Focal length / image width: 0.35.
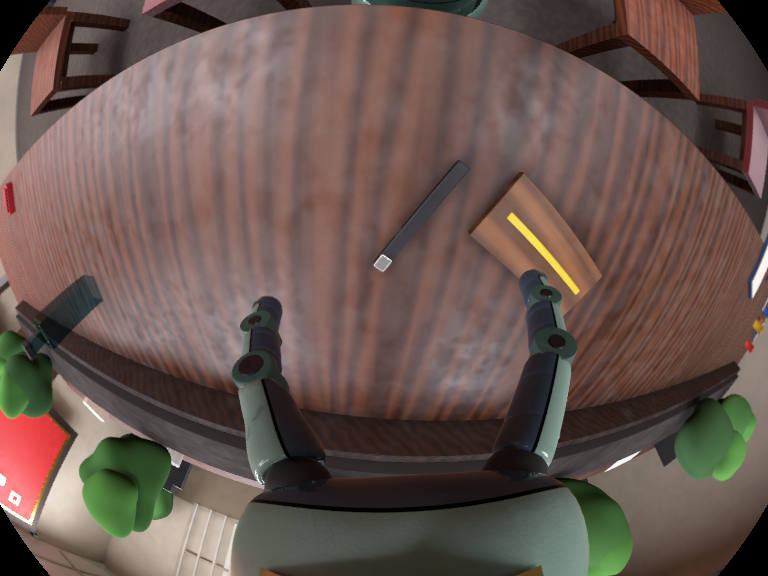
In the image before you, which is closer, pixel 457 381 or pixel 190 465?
pixel 457 381

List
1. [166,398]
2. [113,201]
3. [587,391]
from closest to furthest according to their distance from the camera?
[113,201]
[166,398]
[587,391]

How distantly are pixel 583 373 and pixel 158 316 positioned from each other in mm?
915

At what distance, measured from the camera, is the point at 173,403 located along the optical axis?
17.68 inches

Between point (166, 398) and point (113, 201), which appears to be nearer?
point (113, 201)

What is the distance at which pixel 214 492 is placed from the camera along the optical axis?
2.966 meters

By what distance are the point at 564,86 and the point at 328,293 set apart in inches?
16.26

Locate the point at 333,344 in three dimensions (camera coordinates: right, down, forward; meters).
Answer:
(-0.080, 0.090, 0.410)

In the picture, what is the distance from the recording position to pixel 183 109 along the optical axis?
22.0 centimetres

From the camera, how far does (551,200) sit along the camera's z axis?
0.906ft

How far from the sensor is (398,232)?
0.302 meters

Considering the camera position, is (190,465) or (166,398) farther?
(190,465)

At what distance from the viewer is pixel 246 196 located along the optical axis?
288mm

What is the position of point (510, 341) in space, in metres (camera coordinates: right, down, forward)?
(0.208, 0.088, 0.398)

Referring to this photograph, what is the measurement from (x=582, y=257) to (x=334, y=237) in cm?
33.9

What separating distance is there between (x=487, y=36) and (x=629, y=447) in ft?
3.836

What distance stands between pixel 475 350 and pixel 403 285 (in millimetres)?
173

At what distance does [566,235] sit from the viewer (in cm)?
28.4

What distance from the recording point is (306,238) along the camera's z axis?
1.043 ft

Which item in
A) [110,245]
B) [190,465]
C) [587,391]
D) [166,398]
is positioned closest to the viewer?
[110,245]

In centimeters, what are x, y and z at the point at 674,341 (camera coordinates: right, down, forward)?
(82.0, 15.1, 41.2)

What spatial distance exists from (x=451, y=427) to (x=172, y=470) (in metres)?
2.601

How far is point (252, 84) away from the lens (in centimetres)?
21.5
